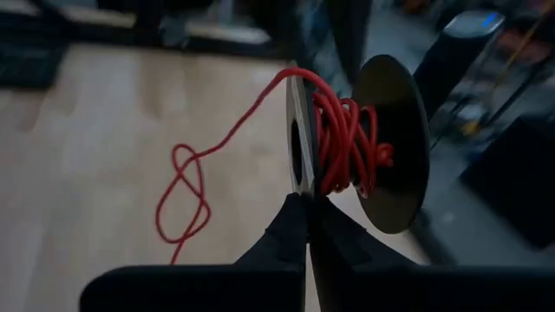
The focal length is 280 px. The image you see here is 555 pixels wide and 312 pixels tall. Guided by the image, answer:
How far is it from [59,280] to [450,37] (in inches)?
40.34

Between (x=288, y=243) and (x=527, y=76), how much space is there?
9.941ft

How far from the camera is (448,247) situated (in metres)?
1.513

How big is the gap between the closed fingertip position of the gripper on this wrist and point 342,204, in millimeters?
351

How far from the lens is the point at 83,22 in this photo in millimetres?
589

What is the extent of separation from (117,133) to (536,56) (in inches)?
115.67

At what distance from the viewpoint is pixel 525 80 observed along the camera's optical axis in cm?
226.3

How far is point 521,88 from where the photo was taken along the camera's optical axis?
230.0cm

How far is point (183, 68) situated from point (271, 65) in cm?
23.0

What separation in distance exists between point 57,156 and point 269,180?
0.289m

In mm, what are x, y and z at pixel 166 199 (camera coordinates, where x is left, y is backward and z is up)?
(149, -367, -56)

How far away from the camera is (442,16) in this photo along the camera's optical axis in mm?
4745

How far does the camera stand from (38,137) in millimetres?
382

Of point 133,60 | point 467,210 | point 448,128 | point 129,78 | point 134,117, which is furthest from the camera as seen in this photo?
point 448,128

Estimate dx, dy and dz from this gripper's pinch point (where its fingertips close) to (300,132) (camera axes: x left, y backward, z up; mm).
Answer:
(3, -1, 28)

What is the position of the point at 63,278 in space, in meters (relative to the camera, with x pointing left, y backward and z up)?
(0.212, -0.273, -0.119)

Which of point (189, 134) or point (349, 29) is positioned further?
point (189, 134)

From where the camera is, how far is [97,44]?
58.4 centimetres

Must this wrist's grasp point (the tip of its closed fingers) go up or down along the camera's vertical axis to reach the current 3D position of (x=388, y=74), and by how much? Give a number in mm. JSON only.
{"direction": "up", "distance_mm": 51}

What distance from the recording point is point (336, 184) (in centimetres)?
10.6

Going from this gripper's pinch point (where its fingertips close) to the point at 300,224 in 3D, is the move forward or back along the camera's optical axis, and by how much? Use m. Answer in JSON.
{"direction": "back", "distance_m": 0.032}

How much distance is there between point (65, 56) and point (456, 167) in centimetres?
235.9

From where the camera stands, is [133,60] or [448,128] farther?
[448,128]

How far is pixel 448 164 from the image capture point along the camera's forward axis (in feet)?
6.910

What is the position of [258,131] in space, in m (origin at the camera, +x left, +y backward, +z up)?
(0.039, -0.521, 0.047)

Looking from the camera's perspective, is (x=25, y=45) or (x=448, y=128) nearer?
(x=25, y=45)

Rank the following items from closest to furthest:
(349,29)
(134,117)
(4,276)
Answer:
(349,29) → (4,276) → (134,117)
